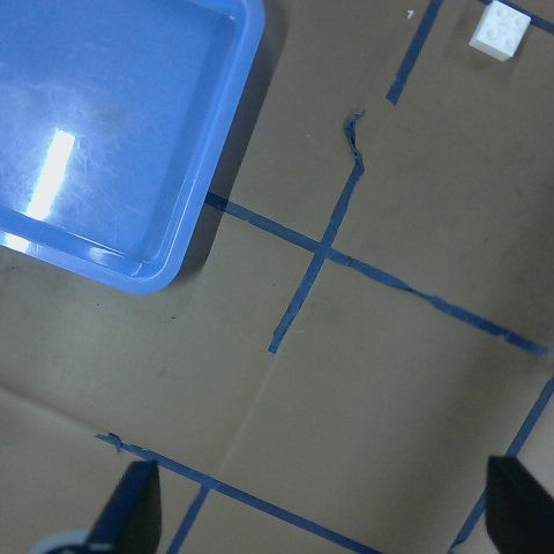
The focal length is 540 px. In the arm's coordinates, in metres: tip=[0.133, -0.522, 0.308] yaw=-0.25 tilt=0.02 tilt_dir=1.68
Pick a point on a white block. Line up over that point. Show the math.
White block: pixel (502, 25)
Going straight down, the gripper lands at: (298, 310)
Error right in the picture ≈ 0.161 m
Error up in the picture ≈ 0.225 m
Picture right, in the arm's axes = (cos(yaw), sin(yaw)) = (cos(-0.25), sin(-0.25)) = (0.969, -0.247)
Picture up, in the arm's axes = (-sin(yaw), cos(yaw)) = (0.247, 0.969)
Move = error right * picture right + error up * picture up = 0.161 * (0.969, -0.247) + 0.225 * (0.247, 0.969) = (0.212, 0.178) m
Target = tip + move = (0.133, -0.522) + (0.212, 0.178) = (0.345, -0.344) m
Length of the move = sqrt(0.212^2 + 0.178^2) = 0.277 m
Lined up before the move (within 0.02 m)? 0.277 >= 0.02, so no
